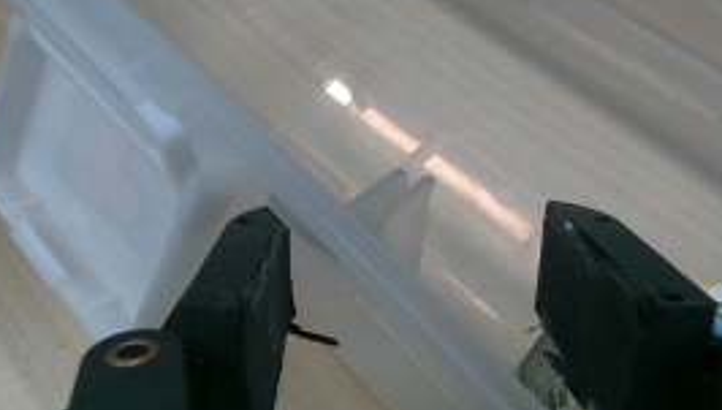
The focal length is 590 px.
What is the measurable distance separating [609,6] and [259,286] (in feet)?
0.730

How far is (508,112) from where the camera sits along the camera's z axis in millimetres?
216

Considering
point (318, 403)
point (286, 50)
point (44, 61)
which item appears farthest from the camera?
point (286, 50)

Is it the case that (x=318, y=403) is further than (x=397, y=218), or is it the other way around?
(x=397, y=218)

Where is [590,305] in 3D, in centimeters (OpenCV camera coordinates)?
(3.1, 1.4, 8.0)

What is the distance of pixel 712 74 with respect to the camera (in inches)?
8.75

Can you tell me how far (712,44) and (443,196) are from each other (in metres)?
0.129

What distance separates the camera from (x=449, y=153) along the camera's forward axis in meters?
0.208

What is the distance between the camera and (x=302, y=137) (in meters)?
0.213

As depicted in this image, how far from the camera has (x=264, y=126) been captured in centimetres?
21.6

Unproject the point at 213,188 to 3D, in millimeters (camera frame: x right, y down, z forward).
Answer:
(-25, -3, 99)

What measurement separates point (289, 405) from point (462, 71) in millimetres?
137

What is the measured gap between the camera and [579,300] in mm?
84

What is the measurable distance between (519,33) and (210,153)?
0.576 feet

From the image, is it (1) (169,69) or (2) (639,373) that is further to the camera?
(1) (169,69)

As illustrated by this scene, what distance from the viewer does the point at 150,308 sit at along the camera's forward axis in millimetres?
110

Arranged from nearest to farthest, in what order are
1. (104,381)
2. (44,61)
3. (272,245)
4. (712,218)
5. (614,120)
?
(104,381) < (272,245) < (44,61) < (712,218) < (614,120)

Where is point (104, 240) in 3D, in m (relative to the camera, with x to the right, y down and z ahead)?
(-0.055, 0.008, 0.126)

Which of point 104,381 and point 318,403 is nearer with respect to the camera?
point 104,381

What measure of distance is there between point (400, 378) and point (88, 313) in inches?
3.40

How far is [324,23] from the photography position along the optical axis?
0.793 ft

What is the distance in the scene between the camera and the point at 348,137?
0.696 ft

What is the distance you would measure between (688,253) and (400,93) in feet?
0.368
